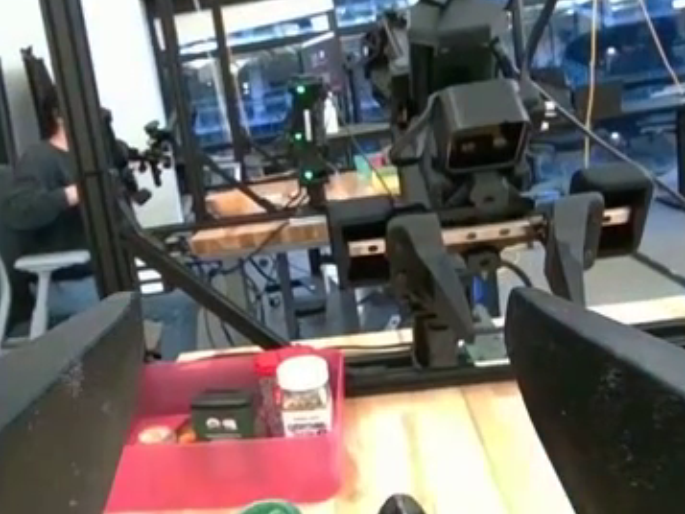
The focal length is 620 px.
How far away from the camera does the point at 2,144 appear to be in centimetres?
329.3

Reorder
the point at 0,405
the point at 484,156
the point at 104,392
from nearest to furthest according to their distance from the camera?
the point at 0,405 < the point at 104,392 < the point at 484,156

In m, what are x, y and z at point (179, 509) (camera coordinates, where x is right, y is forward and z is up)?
(-0.147, 0.560, -0.225)

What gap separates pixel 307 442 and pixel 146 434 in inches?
6.05

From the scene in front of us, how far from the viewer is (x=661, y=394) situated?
0.263 feet

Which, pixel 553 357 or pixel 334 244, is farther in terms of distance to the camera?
pixel 334 244

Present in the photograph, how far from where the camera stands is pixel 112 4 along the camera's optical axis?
3618mm

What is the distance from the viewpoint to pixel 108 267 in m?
0.690

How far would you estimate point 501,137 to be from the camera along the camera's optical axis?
367 millimetres

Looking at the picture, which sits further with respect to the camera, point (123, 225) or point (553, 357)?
point (123, 225)

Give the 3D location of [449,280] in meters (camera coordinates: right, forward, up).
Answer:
(0.058, 0.353, -0.013)

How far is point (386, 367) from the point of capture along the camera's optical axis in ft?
2.502

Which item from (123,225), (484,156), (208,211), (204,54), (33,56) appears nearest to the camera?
(484,156)

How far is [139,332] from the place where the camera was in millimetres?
99

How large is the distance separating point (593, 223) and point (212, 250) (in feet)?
4.954

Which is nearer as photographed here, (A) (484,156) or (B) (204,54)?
(A) (484,156)

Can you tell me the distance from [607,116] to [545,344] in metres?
4.878

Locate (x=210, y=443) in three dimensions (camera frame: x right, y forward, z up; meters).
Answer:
(-0.114, 0.537, -0.159)

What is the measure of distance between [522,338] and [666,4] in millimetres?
5194

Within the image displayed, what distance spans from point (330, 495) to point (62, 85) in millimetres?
503

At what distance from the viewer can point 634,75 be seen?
4.540 meters

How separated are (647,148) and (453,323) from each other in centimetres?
483.8

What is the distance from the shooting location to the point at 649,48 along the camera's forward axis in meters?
4.519
